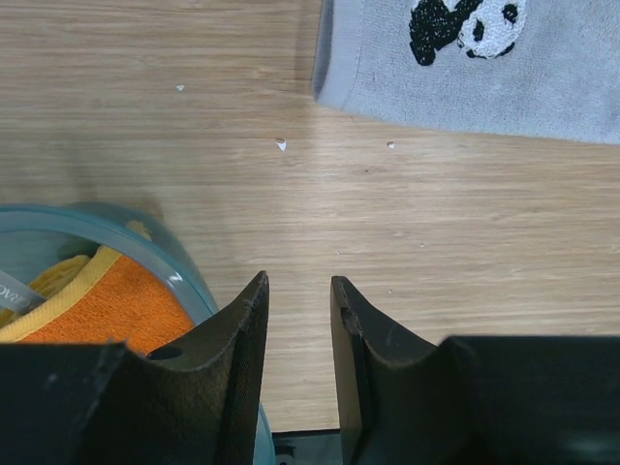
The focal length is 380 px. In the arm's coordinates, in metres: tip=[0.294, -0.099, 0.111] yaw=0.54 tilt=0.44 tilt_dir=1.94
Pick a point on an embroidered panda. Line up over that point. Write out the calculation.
Embroidered panda: at (485, 28)
Spot straight below the gripper: (290, 195)
Error right in the picture: about 0.105 m
Error up in the picture: about 0.095 m
Picture right, in the arm's axes = (cos(yaw), sin(yaw)) = (cos(0.54), sin(0.54)) = (0.858, 0.514)
Picture up, in the arm's axes = (-sin(yaw), cos(yaw)) = (-0.514, 0.858)
Move = error right * picture right + error up * picture up = 0.105 * (0.858, 0.514) + 0.095 * (-0.514, 0.858) = (0.041, 0.135) m
New position = tip + move = (0.294, -0.099) + (0.041, 0.135) = (0.335, 0.036) m
Length of the move = sqrt(0.041^2 + 0.135^2) = 0.141 m
Lined up already (within 0.02 m)? 0.141 >= 0.02, so no
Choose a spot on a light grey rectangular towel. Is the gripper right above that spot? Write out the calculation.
Light grey rectangular towel: at (502, 67)
Spot straight below the gripper: (290, 195)
Error right in the picture: about 0.119 m
Error up in the picture: about 0.076 m
Picture right, in the arm's axes = (cos(yaw), sin(yaw)) = (cos(0.54), sin(0.54)) = (0.858, 0.514)
Picture up, in the arm's axes = (-sin(yaw), cos(yaw)) = (-0.514, 0.858)
Move = error right * picture right + error up * picture up = 0.119 * (0.858, 0.514) + 0.076 * (-0.514, 0.858) = (0.063, 0.126) m
New position = tip + move = (0.294, -0.099) + (0.063, 0.126) = (0.357, 0.027) m
Length of the move = sqrt(0.063^2 + 0.126^2) = 0.141 m
Lined up (within 0.02 m)? 0.141 >= 0.02, so no
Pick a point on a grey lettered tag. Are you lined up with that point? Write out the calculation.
Grey lettered tag: at (17, 297)
Spot straight below the gripper: (290, 195)
Error right in the picture: about -0.137 m
Error up in the picture: about -0.028 m
Picture right, in the arm's axes = (cos(yaw), sin(yaw)) = (cos(0.54), sin(0.54)) = (0.858, 0.514)
Picture up, in the arm's axes = (-sin(yaw), cos(yaw)) = (-0.514, 0.858)
Move = error right * picture right + error up * picture up = -0.137 * (0.858, 0.514) + (-0.028) * (-0.514, 0.858) = (-0.103, -0.094) m
New position = tip + move = (0.294, -0.099) + (-0.103, -0.094) = (0.191, -0.193) m
Length of the move = sqrt((-0.103)^2 + (-0.094)^2) = 0.139 m
Lined up (within 0.02 m)? 0.139 >= 0.02, so no
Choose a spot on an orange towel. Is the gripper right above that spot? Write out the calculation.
Orange towel: at (114, 300)
Spot straight below the gripper: (290, 195)
Error right in the picture: about -0.098 m
Error up in the picture: about -0.041 m
Picture right, in the arm's axes = (cos(yaw), sin(yaw)) = (cos(0.54), sin(0.54)) = (0.858, 0.514)
Picture up, in the arm's axes = (-sin(yaw), cos(yaw)) = (-0.514, 0.858)
Move = error right * picture right + error up * picture up = -0.098 * (0.858, 0.514) + (-0.041) * (-0.514, 0.858) = (-0.063, -0.086) m
New position = tip + move = (0.294, -0.099) + (-0.063, -0.086) = (0.231, -0.185) m
Length of the move = sqrt((-0.063)^2 + (-0.086)^2) = 0.107 m
Lined up (within 0.02 m)? 0.107 >= 0.02, so no
